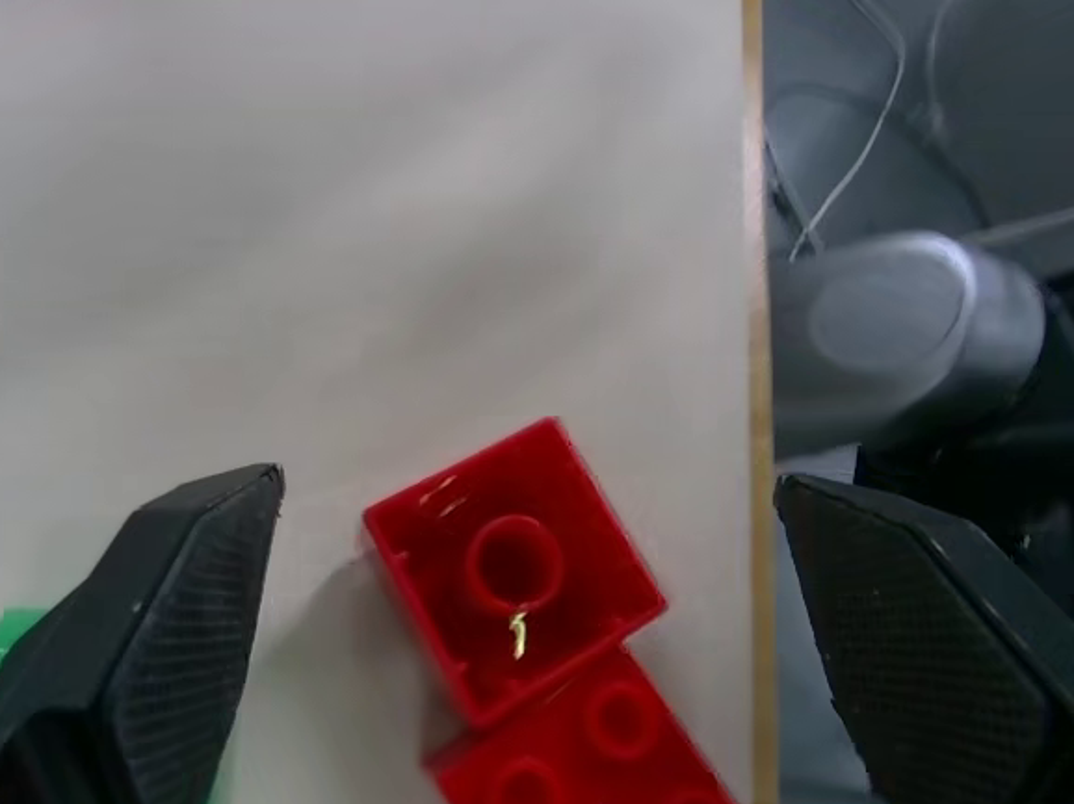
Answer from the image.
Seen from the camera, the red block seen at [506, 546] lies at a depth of 108mm.
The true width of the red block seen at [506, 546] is 32mm.
